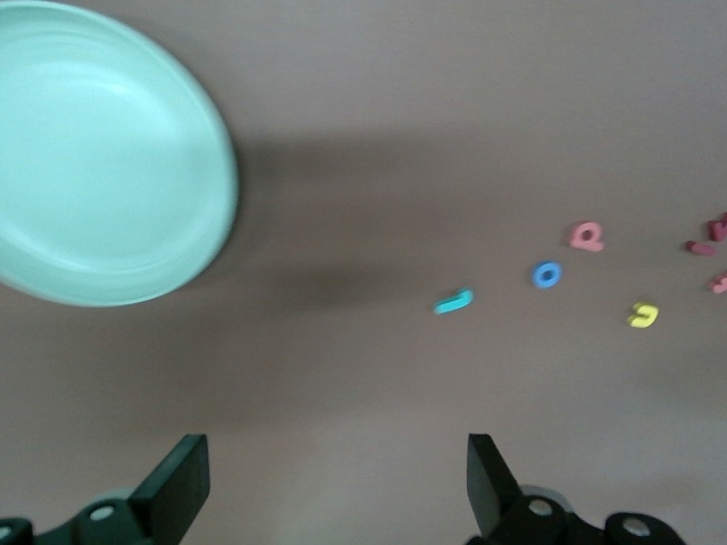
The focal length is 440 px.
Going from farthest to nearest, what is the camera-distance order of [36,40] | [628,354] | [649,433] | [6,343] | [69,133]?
[649,433] → [628,354] → [6,343] → [69,133] → [36,40]

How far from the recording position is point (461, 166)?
35.5 centimetres

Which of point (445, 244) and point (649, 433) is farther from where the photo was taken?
point (649, 433)

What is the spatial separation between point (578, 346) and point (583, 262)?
95 millimetres

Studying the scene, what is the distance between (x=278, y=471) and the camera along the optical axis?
45.9 cm

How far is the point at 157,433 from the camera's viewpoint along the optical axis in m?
0.418

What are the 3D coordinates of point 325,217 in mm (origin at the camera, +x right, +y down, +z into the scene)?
(-34, -49, 356)

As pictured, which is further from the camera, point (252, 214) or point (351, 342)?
point (351, 342)

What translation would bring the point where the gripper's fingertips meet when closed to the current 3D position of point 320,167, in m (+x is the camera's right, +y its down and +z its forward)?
(-0.025, -0.147, 0.175)

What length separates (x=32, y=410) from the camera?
39.0 cm

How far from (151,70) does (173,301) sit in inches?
6.95

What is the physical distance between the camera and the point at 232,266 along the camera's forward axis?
36.1cm

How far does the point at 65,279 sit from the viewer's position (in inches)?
12.93

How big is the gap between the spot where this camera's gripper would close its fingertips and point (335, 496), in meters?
0.372

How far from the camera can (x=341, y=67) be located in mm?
314

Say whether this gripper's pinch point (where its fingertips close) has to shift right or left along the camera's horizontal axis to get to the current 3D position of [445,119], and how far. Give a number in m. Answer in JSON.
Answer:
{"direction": "right", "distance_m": 0.071}

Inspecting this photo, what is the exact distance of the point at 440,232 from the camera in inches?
14.80

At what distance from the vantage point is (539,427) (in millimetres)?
488

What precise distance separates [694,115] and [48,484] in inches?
26.58

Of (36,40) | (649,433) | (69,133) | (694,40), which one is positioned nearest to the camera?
(36,40)

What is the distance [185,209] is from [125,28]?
11.9cm

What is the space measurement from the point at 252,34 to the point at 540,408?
444mm

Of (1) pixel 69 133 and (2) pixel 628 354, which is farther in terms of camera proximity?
(2) pixel 628 354

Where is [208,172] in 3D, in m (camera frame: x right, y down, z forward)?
(-0.114, -0.076, 0.315)

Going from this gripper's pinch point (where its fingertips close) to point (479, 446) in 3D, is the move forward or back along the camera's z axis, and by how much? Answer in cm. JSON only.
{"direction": "back", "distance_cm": 2.7}

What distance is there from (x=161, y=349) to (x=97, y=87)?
21.0 cm

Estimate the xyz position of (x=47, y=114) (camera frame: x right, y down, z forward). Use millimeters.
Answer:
(-215, -110, 293)
